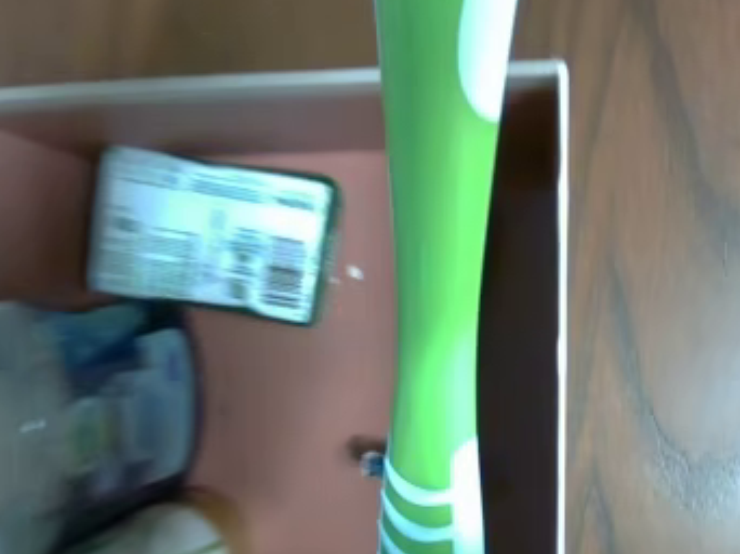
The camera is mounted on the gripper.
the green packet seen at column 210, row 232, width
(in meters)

0.051 meters

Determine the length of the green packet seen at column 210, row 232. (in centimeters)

8.9 centimeters

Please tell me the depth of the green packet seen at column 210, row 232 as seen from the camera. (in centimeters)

25.9 centimeters

